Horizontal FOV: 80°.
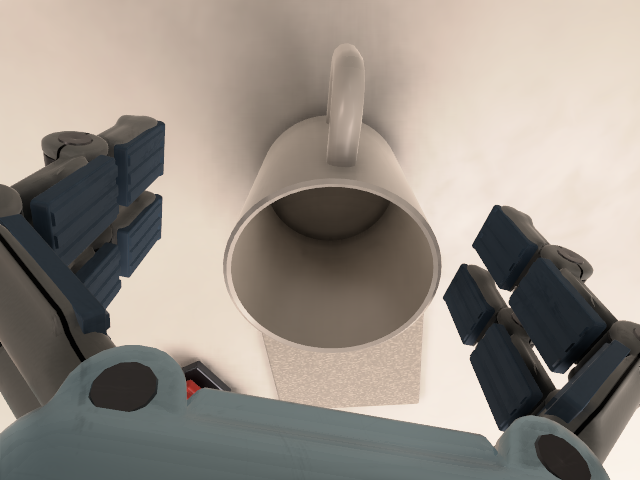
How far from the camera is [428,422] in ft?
1.16

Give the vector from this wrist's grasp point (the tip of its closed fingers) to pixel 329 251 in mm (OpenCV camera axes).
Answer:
(5, 15, 83)

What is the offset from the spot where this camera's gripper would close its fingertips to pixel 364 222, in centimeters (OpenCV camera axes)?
(2.6, -0.3, 8.6)

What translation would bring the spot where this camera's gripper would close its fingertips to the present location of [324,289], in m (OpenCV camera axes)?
(0.002, 0.034, 0.054)

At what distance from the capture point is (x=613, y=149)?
0.702ft

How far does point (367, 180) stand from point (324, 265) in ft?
0.32

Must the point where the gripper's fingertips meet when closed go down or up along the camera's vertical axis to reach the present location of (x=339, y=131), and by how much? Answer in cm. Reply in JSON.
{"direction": "up", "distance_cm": 2.9}

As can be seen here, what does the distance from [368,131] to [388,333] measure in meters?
0.10

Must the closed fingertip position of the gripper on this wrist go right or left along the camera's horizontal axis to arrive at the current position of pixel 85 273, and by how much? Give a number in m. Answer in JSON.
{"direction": "left", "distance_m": 0.063}

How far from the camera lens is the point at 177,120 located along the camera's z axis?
20.9 cm

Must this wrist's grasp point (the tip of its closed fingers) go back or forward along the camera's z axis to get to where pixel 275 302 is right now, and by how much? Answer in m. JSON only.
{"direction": "forward", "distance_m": 0.032}

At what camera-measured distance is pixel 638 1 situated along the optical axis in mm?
177

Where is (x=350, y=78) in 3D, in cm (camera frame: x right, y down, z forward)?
(1.0, -5.2, 12.5)

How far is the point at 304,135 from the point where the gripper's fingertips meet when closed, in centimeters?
5.0

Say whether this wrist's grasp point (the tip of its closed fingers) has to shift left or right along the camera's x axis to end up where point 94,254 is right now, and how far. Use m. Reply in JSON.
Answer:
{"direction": "left", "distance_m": 0.065}

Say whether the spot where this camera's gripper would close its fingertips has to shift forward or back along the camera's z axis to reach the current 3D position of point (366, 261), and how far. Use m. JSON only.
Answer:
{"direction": "forward", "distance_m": 0.065}

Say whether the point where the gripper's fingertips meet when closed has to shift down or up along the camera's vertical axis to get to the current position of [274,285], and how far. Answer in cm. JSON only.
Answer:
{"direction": "down", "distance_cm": 3.0}

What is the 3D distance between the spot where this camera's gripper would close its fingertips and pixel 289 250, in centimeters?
7.4

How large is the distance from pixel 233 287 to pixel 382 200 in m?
0.11

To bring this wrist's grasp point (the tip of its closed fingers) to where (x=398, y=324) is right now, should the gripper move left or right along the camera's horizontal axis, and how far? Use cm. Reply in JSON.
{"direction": "right", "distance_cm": 3.3}
